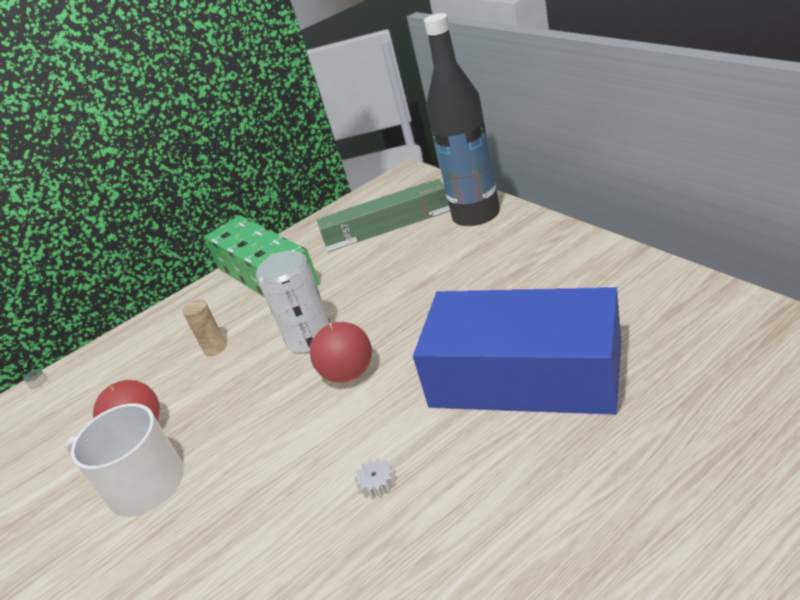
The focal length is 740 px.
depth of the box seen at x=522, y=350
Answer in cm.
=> ~74.9 centimetres
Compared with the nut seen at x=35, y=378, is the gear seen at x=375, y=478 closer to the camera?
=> Yes
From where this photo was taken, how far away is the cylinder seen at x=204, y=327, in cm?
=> ~98.0 centimetres
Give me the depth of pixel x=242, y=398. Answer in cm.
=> ~92.2 centimetres
